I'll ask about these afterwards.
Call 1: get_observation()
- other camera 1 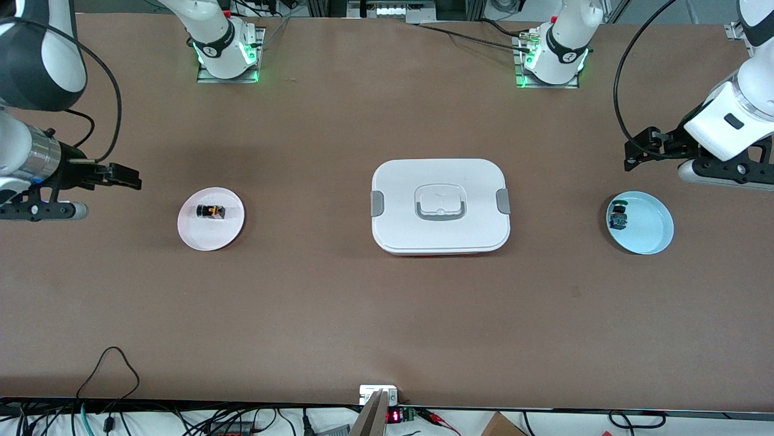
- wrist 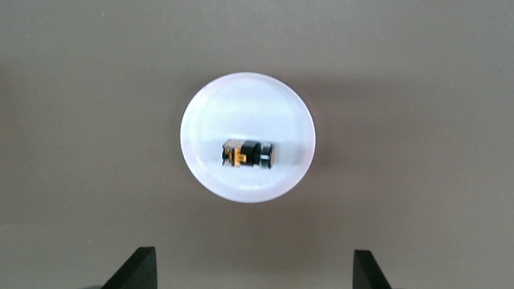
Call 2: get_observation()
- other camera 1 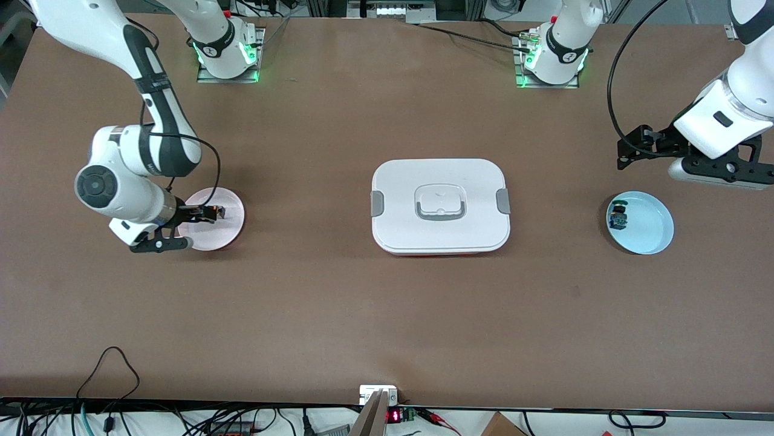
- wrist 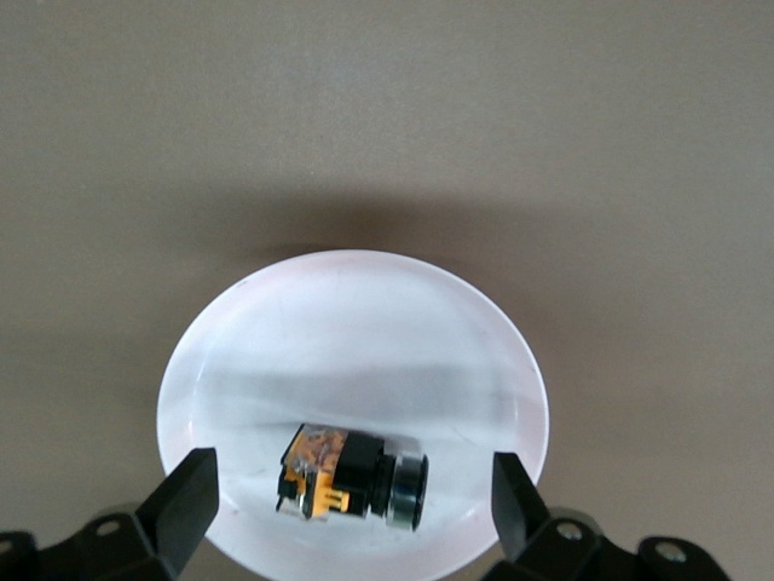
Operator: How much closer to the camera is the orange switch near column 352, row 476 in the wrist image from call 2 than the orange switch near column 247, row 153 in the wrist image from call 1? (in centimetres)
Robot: 23.7
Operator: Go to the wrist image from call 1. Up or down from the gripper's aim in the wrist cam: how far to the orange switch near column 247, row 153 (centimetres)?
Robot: 0.4 up
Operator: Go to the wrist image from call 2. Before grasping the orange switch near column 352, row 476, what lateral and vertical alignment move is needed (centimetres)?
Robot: 0.5 to the left / 2.7 down
